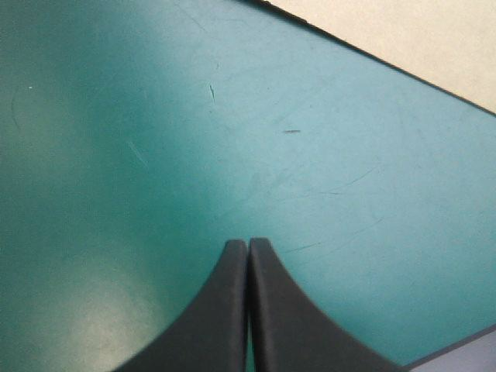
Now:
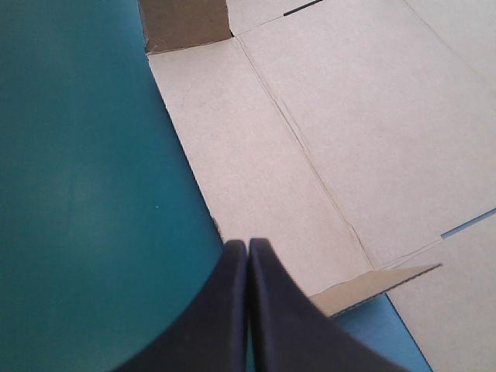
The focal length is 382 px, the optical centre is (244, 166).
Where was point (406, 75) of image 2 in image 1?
out of view
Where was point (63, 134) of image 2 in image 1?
out of view
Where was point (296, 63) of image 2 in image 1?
out of view
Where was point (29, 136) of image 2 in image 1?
out of view
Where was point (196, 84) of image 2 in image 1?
out of view
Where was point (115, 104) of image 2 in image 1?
out of view
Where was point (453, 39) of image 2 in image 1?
out of view
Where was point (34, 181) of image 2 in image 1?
out of view
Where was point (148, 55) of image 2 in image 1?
out of view
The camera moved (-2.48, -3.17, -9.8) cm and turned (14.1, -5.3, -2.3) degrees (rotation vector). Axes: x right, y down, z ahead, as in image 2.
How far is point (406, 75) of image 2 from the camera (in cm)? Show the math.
Same point in image 1: out of view, so can't triangulate
Depth: about 37.7 cm
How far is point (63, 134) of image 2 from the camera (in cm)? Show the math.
Same point in image 1: out of view, so can't triangulate
Depth: about 39.7 cm
